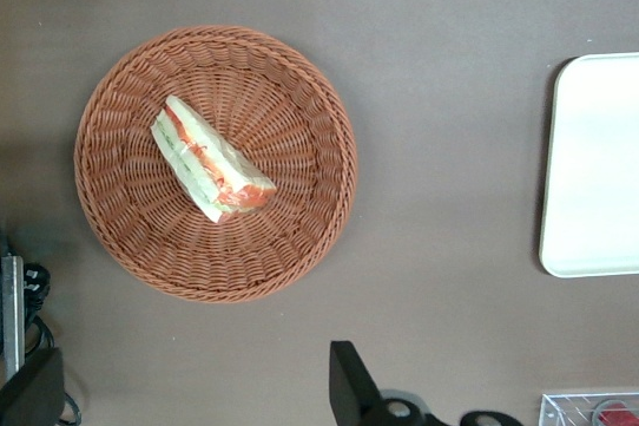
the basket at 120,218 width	0.289 metres.
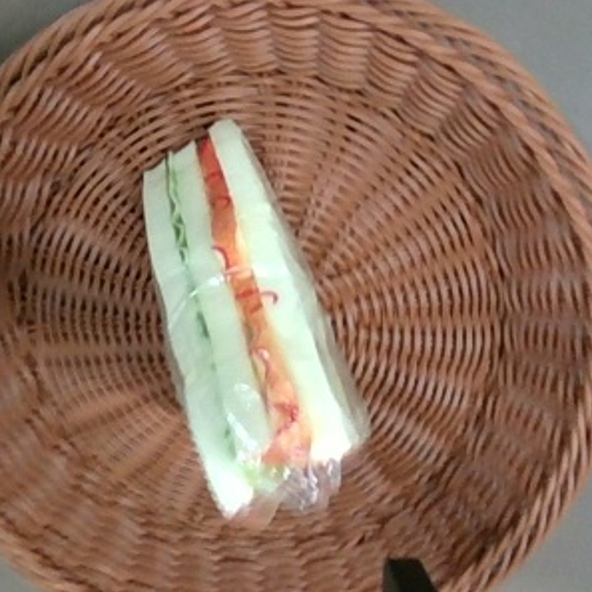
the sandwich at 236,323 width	0.054 metres.
